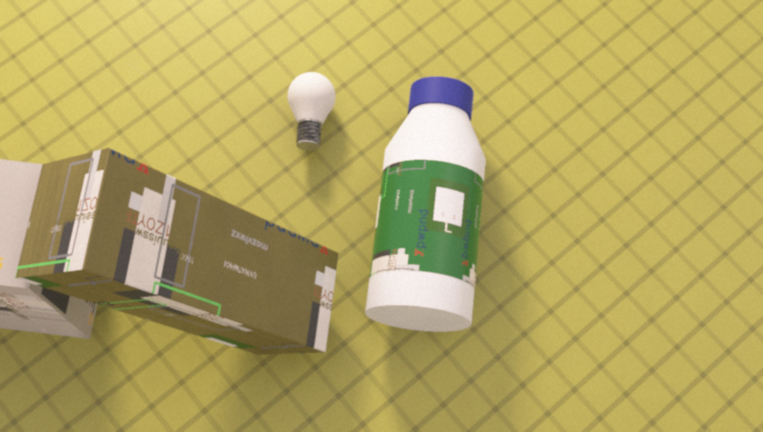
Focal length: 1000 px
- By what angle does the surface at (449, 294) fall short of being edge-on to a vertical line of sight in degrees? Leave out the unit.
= 61
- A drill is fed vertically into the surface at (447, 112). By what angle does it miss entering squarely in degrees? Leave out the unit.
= 27
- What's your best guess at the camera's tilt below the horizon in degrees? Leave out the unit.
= 71
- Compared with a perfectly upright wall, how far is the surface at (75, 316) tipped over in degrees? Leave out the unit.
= 0
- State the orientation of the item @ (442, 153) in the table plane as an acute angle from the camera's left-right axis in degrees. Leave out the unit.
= 83
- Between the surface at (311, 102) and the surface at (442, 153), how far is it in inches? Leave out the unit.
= 3
